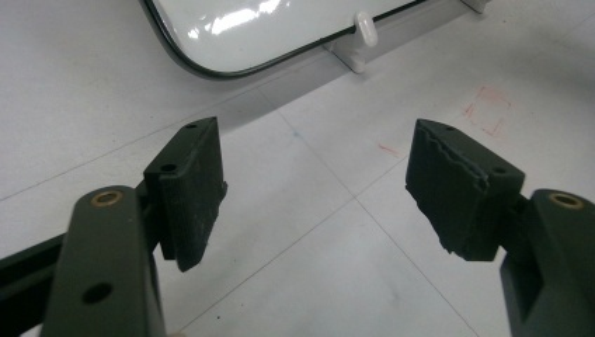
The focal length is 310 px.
Tell me how far into the scene the spot at (302, 83) sits, measured from the camera. In cm, please. Tell me briefly. 20.2cm, roughly.
Check whether the distance from the camera to the spot at (235, 150) is below 23cm. yes
Is the spot at (90, 124) more remote from the camera than the spot at (211, 152)? yes
What is the depth value of the spot at (221, 301) (cm)? Tell me briefly. It's 13.0cm away.
